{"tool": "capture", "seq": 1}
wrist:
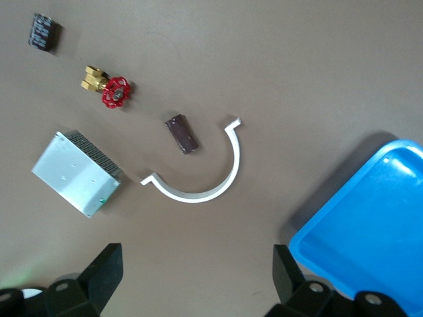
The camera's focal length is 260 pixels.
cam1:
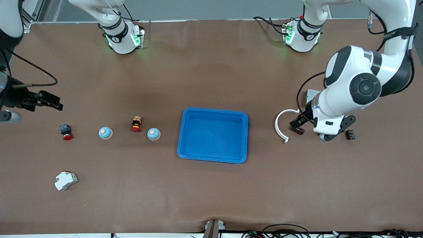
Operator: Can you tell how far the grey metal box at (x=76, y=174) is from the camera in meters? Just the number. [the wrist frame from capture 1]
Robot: 0.433
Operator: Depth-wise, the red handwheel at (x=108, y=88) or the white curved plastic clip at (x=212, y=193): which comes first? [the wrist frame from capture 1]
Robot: red handwheel
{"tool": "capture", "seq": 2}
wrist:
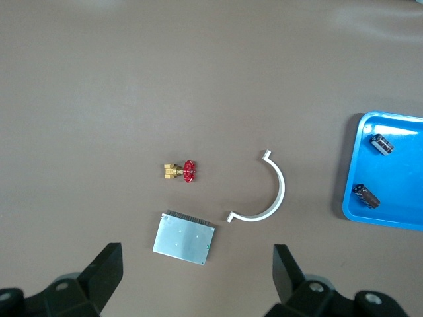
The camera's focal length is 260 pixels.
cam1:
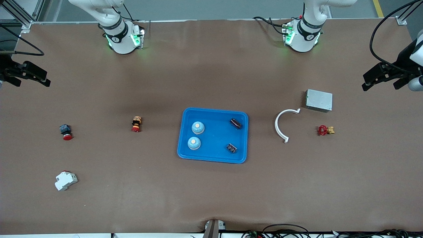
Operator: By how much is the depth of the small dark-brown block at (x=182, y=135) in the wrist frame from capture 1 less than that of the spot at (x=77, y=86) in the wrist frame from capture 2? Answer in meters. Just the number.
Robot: 0.210
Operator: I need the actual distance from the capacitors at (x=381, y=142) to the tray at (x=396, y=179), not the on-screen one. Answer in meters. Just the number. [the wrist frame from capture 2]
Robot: 0.114
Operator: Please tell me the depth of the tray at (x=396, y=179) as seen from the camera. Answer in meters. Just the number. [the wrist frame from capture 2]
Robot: 0.625
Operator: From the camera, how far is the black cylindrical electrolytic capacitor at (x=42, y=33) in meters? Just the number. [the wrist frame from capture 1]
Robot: 0.384
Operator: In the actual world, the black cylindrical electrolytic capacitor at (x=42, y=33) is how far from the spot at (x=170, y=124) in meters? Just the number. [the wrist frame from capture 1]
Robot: 0.236
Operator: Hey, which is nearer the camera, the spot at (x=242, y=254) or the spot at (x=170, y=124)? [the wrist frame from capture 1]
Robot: spot at (x=170, y=124)
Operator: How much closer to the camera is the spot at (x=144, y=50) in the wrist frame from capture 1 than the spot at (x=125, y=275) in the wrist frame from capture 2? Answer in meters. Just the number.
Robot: 0.264
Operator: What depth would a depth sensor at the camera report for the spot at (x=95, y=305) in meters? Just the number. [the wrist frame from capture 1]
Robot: 0.121
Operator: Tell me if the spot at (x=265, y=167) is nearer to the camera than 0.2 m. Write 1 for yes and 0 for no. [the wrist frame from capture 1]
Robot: 0
